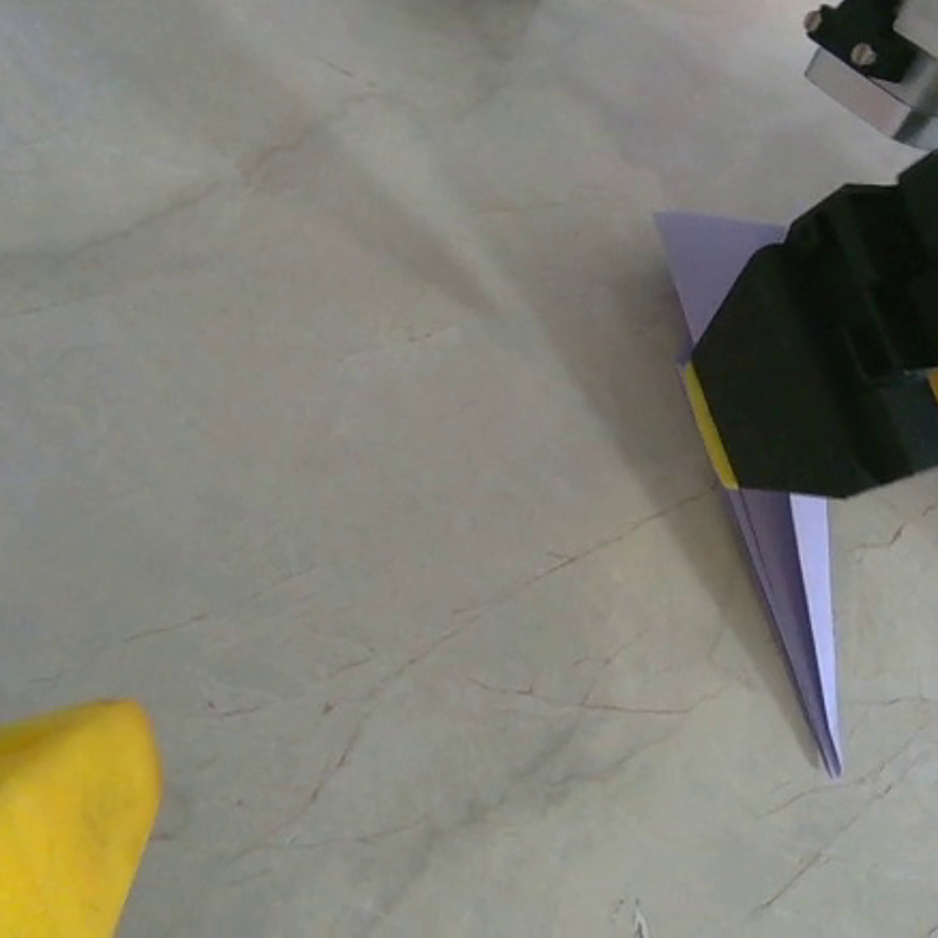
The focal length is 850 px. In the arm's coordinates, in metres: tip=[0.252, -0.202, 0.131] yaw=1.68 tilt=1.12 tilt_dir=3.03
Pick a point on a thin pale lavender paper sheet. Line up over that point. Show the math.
Thin pale lavender paper sheet: at (709, 250)
Spot straight below the gripper: (357, 876)
Error right in the image ≈ 0.091 m
Error up in the image ≈ 0.200 m
Image right, in the arm's axes = (cos(yaw), sin(yaw)) = (cos(1.68), sin(1.68)) = (-0.109, 0.994)
Image up, in the arm's axes = (-sin(yaw), cos(yaw)) = (-0.994, -0.109)
Move = error right * image right + error up * image up = 0.091 * (-0.109, 0.994) + 0.200 * (-0.994, -0.109) = (-0.209, 0.069) m
New position = tip + move = (0.252, -0.202) + (-0.209, 0.069) = (0.043, -0.133) m
Distance to move = sqrt((-0.209)^2 + 0.069^2) = 0.220 m
Lined up already (within 0.02 m)? 0.220 >= 0.02, so no
